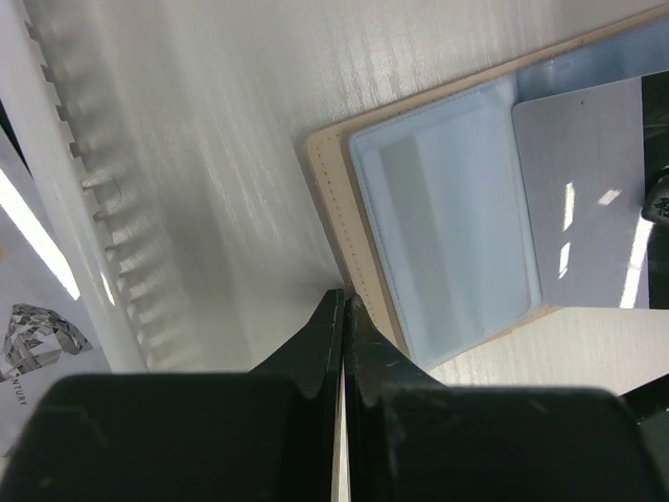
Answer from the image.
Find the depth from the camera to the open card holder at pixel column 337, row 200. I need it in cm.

It's roughly 13.9 centimeters from the lens.

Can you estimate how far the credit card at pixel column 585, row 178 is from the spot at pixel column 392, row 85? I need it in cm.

approx 7.2 centimeters

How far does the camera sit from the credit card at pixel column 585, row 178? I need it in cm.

Estimated at 13.5 centimeters.

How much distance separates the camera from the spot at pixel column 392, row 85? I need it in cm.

About 13.2 centimeters from the camera.

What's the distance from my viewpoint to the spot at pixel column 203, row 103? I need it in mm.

Roughly 121 millimeters.

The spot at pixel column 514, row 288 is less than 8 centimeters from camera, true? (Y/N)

N

